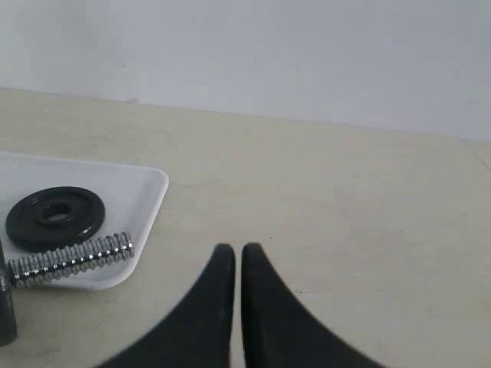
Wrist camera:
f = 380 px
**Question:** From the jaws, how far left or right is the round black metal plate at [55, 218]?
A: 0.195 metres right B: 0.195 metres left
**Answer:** B

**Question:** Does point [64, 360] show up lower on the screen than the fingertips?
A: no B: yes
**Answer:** B

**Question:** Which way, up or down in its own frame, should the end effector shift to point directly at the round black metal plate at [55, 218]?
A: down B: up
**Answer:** A

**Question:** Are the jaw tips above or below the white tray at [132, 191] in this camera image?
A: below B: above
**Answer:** A

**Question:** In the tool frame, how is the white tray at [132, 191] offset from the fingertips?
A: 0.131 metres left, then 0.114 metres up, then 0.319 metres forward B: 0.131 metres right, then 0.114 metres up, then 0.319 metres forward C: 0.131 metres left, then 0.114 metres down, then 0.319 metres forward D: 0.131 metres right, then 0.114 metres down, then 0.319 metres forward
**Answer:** C

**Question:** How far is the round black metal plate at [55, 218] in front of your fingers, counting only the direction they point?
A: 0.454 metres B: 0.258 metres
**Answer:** B

